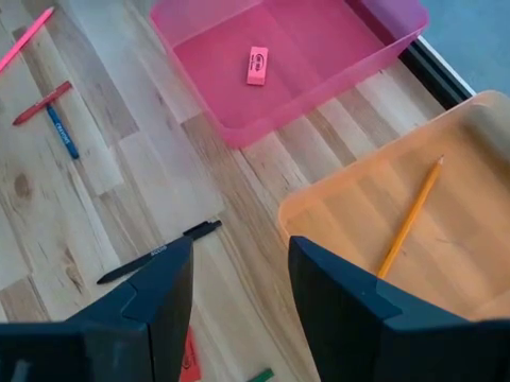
If I'm looking through this camera, how far away is the blue pen near [61, 128]? Report lengths in centimetres.
41.7 cm.
how much left or right till im lined up with the orange bin near [469, 264]
Report lengths in centimetres.
Right by 25.2 cm.
Check: the pink bin near [335, 40] lies to the left of the end effector?
No.
Measure how far the pink eraser near [259, 52] is from the gripper's fingertips. Report lengths in centimetres.
37.5 cm.
how far do I still have to push forward to be even with the pink bin near [335, 40]
Report lengths in centimetres.
37.8 cm.
Self-check: in my camera frame, up or down to aim at the pink bin near [335, 40]?
Up.
